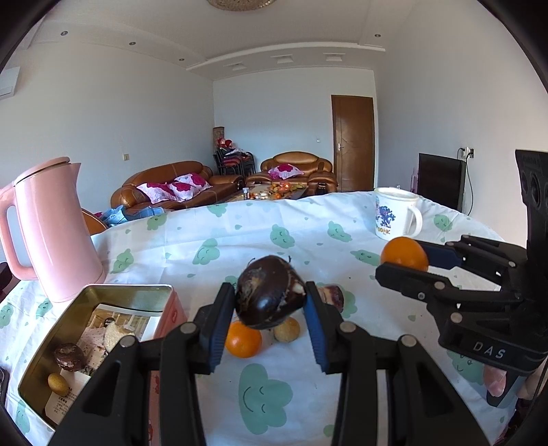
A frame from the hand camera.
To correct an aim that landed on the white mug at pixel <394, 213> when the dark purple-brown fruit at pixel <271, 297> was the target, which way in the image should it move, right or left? left
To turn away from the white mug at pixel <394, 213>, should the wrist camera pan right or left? left
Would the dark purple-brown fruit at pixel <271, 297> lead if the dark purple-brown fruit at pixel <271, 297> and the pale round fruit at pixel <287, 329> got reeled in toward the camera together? yes
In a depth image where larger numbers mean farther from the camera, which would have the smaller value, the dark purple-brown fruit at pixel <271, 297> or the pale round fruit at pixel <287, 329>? the dark purple-brown fruit
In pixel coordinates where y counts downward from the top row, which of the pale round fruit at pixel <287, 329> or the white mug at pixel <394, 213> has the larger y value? the pale round fruit
